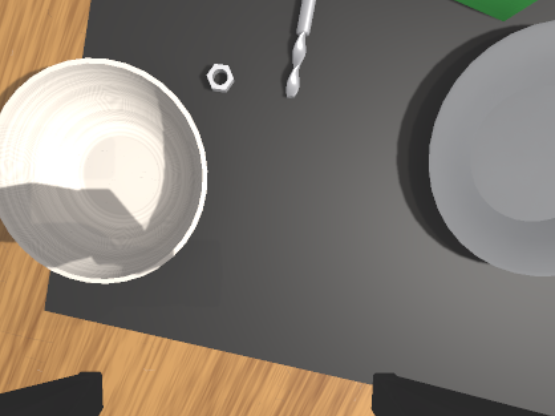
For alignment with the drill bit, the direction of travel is right.
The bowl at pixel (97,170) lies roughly 20.8 cm from the fingertips.
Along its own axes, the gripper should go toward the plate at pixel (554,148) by 21.7 cm right and 8.7 cm up.
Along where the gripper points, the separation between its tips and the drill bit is 15.4 cm.
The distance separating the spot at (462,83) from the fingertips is 23.7 cm.
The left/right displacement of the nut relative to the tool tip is 1.3 cm left.
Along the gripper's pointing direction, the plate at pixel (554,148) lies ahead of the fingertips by 15.3 cm.
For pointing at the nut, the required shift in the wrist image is up.
